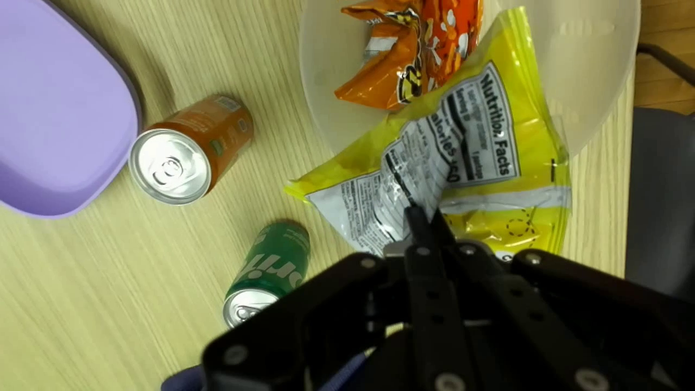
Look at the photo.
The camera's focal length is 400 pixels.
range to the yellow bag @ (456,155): 15.6 cm
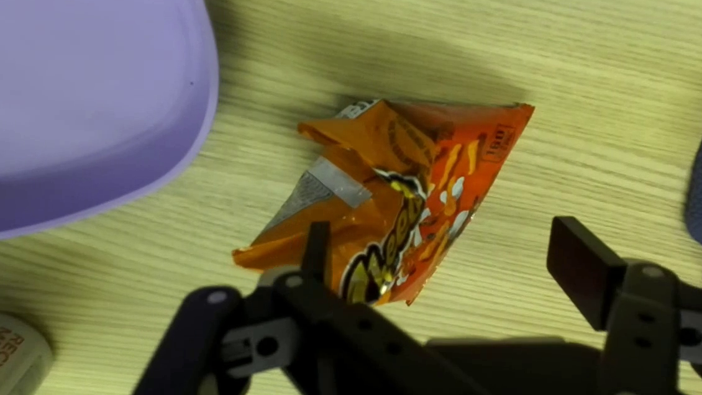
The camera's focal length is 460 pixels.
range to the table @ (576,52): 20.0 cm
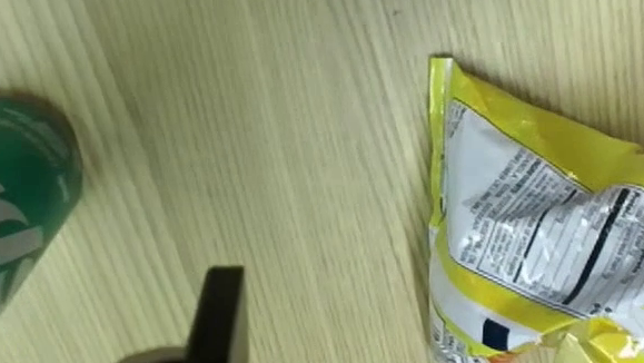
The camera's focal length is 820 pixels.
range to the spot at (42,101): 30.3 cm
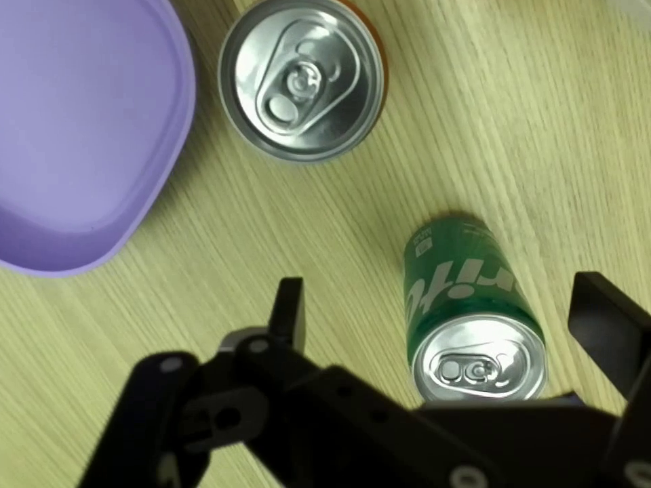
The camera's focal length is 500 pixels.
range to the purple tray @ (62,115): 27.8 cm
